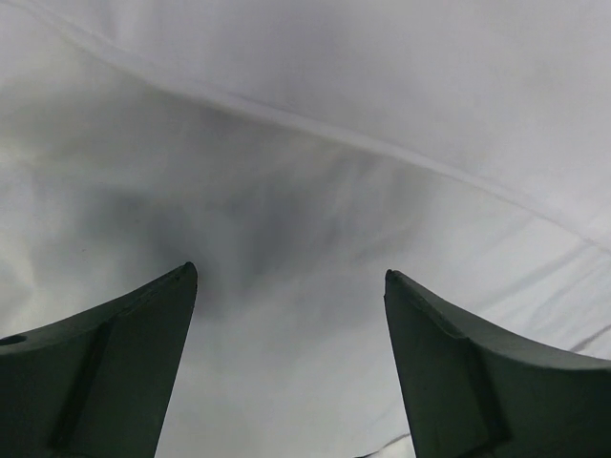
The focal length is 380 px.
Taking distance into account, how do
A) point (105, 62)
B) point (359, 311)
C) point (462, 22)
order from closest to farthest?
1. point (105, 62)
2. point (462, 22)
3. point (359, 311)

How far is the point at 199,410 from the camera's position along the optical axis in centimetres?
20.5

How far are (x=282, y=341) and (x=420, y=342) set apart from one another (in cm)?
10.4

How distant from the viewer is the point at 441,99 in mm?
148

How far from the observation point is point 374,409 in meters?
0.260

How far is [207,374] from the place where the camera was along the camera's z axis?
192mm

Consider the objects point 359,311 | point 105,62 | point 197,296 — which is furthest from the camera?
point 359,311

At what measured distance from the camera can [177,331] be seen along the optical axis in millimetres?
128

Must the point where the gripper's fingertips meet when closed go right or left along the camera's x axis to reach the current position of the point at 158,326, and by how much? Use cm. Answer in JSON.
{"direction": "left", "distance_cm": 3.8}

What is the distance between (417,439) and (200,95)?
124mm

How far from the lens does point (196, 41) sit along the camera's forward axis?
0.113m

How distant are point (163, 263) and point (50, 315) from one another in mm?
49

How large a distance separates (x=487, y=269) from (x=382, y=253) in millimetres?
76

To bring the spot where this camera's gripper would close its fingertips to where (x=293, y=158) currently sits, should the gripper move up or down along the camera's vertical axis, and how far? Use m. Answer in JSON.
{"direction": "up", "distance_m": 0.045}

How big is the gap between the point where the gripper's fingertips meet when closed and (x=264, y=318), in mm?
44

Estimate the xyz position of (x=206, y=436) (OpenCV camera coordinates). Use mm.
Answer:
(-58, 121, 219)

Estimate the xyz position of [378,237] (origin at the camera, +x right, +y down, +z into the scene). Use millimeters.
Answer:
(35, 3, 177)

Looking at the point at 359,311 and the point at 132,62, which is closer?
the point at 132,62

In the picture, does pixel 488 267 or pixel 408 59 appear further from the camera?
pixel 488 267

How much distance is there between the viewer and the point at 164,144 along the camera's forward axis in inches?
4.97

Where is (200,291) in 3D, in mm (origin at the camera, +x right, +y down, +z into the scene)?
(-45, 26, 163)

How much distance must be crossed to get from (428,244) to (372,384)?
0.108 metres

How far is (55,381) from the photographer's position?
0.220 ft

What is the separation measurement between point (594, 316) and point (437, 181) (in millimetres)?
217

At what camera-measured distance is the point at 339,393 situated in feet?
0.775

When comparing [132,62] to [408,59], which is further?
[408,59]

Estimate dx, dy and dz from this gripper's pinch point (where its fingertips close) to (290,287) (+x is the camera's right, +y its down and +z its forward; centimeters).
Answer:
(0.0, 0.9, 2.8)
